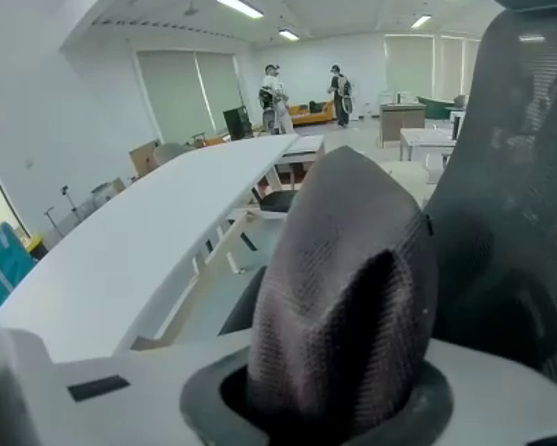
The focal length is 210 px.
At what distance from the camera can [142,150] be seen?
9.579 feet

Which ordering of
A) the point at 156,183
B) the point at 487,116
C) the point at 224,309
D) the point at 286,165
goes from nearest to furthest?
the point at 487,116, the point at 156,183, the point at 224,309, the point at 286,165

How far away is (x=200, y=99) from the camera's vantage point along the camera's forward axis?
4075 mm

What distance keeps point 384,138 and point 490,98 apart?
3.467 metres

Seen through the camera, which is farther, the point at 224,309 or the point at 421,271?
the point at 224,309

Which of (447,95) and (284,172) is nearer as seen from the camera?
(284,172)

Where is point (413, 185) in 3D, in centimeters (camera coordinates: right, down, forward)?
(69.7, -19.9, 92.5)

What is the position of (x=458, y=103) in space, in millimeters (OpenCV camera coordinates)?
(4532, -3162, 3626)

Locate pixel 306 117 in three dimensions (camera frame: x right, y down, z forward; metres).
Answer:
(0.696, -3.010, 5.511)

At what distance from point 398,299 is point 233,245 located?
82.7cm

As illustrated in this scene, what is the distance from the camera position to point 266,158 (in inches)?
21.38

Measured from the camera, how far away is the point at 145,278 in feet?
0.880

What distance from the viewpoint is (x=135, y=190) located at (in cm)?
65.8

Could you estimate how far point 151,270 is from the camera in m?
0.279

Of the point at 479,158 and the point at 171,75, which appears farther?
the point at 171,75

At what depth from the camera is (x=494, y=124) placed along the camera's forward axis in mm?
149

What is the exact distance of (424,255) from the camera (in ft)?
0.233

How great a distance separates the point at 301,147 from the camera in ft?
5.175

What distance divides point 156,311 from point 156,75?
423.7 centimetres

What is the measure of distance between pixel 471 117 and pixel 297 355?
0.342 meters

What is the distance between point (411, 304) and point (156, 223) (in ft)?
1.461

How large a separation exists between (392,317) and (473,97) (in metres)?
0.322

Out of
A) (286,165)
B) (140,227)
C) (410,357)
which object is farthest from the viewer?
(286,165)
